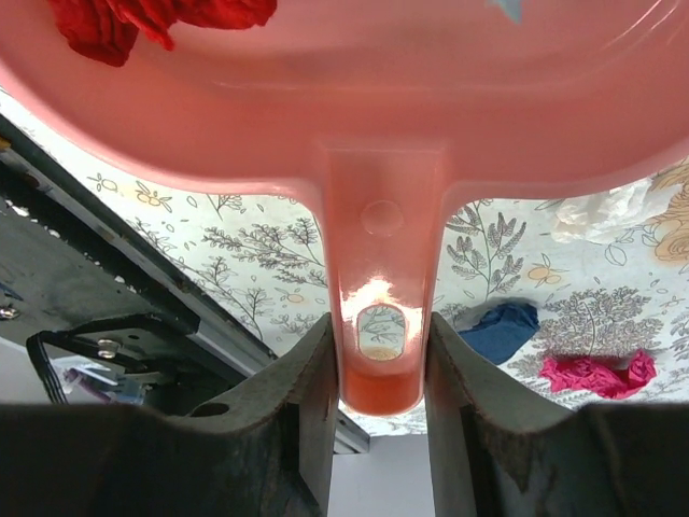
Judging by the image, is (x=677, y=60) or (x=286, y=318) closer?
(x=677, y=60)

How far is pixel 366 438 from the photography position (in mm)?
576

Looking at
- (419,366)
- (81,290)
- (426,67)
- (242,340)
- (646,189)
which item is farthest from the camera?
(242,340)

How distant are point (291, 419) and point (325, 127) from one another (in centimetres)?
6.2

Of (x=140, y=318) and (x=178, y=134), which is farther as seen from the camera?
(x=140, y=318)

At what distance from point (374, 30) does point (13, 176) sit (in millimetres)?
164

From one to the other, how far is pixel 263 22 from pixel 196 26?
0.046 feet

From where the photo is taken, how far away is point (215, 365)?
0.334 meters

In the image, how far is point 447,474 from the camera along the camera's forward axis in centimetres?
8.1

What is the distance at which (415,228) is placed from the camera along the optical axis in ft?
0.331

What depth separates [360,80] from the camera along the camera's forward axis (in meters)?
0.115

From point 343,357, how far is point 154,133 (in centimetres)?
7.3

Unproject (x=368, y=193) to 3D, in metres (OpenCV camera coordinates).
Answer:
(0.005, -0.013, 0.097)

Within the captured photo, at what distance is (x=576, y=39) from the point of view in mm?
104

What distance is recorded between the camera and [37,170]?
0.627 ft

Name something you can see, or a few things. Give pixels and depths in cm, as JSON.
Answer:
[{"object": "blue scrap", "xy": [501, 329], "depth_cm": 24.8}, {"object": "magenta scrap", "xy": [598, 374], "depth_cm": 31.4}]

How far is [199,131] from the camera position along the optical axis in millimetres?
102

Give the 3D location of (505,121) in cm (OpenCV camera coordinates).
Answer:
(3.7, -3.2, 10.4)
